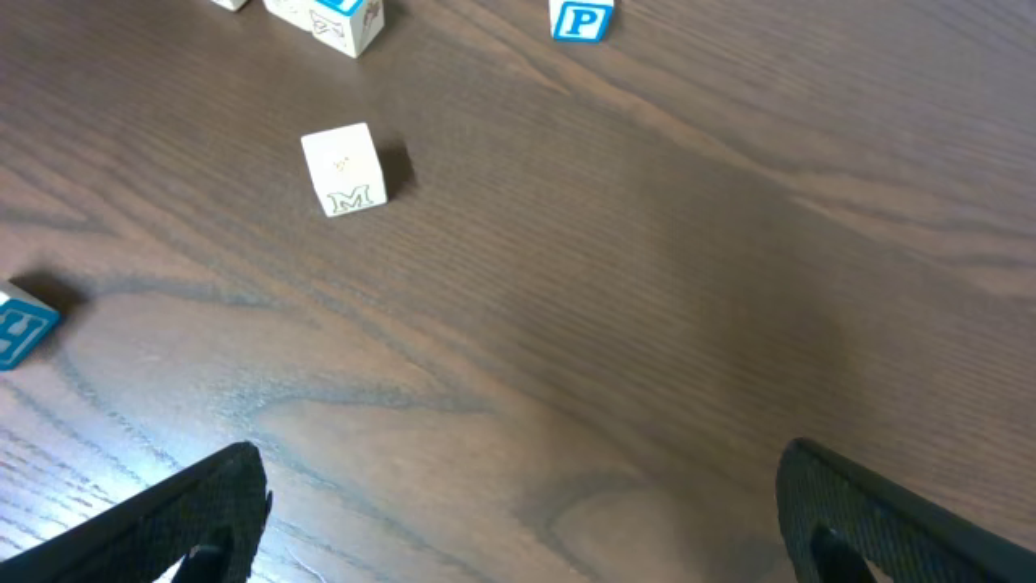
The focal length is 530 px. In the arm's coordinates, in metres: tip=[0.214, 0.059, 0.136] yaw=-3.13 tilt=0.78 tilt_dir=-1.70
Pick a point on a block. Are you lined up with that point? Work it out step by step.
Block: at (340, 151)
Spot straight below the gripper: (468, 476)
Gap right in the picture ≈ -0.064 m
Gap up in the picture ≈ 0.139 m
Picture right, in the arm's axes = (cos(yaw), sin(yaw)) = (cos(-3.13), sin(-3.13)) = (-1.000, -0.012)
Picture up, in the arm's axes = (-sin(yaw), cos(yaw)) = (0.012, -1.000)
Move = gap right × picture right + gap up × picture up = -0.064 × (-1.000, -0.012) + 0.139 × (0.012, -1.000) = (0.066, -0.138) m
Target = tip + move = (0.214, 0.059) + (0.066, -0.138) = (0.280, -0.079) m
Length of the move = √(0.066² + (-0.138)²) = 0.153 m
Lined up (within 0.02 m)? 0.153 ≥ 0.02, so no
